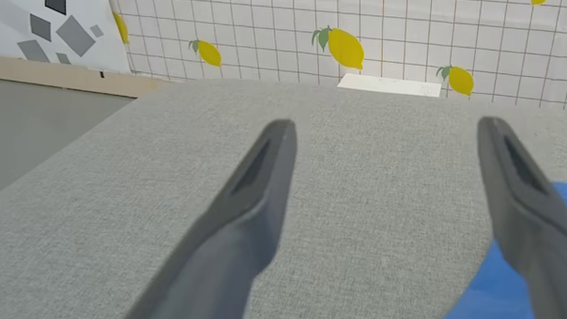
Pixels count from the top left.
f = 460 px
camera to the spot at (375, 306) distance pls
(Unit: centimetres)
Maybe 25.7 centimetres.

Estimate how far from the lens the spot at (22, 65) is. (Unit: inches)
Approximately 56.0 inches.

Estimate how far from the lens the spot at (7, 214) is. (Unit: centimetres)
It's 38.2 centimetres away.

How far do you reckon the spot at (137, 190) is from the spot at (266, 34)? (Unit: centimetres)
Roughly 74.5 centimetres.

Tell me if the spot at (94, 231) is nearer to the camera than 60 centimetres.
Yep.

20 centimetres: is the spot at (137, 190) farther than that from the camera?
Yep.

